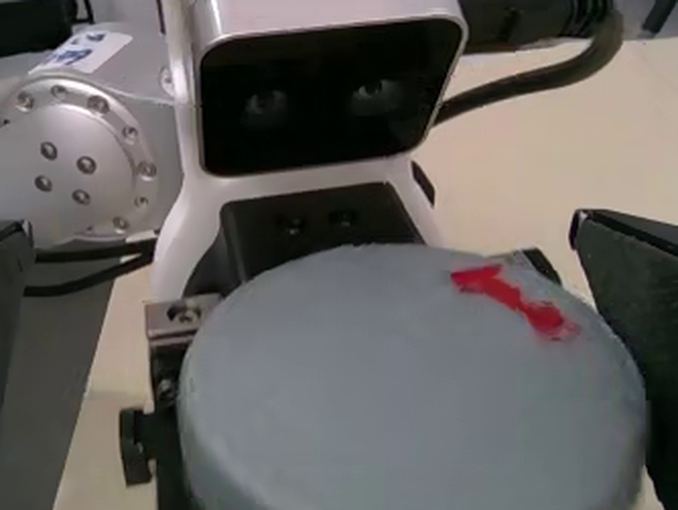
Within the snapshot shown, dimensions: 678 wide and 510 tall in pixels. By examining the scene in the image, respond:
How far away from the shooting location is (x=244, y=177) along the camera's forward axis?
14.2 cm

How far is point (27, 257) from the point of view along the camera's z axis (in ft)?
0.306

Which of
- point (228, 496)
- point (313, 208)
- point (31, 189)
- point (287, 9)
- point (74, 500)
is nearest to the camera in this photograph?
point (228, 496)

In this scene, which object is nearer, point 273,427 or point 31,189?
point 273,427

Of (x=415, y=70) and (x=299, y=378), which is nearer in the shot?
(x=299, y=378)

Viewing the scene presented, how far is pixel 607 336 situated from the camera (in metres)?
0.088

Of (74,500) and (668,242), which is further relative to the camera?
(74,500)

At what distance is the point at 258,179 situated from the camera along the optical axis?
0.143m

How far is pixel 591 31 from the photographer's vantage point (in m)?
0.142

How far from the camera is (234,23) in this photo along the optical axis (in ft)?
0.351

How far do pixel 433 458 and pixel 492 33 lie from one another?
86 millimetres

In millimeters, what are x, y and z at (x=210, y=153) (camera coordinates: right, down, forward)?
(-22, -17, 133)

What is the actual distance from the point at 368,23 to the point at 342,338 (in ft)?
0.158

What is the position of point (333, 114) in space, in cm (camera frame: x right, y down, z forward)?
(-0.1, -2.3, 12.9)

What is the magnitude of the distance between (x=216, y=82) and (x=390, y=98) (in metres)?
0.029

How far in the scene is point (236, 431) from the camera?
7.6 cm

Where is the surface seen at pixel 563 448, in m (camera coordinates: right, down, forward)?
(0.020, 0.017, 0.077)

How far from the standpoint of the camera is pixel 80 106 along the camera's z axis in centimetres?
20.9

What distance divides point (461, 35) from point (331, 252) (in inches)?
1.68

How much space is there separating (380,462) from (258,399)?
13 millimetres

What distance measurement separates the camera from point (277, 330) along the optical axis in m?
0.086

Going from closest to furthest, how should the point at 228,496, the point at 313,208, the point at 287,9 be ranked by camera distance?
1. the point at 228,496
2. the point at 287,9
3. the point at 313,208
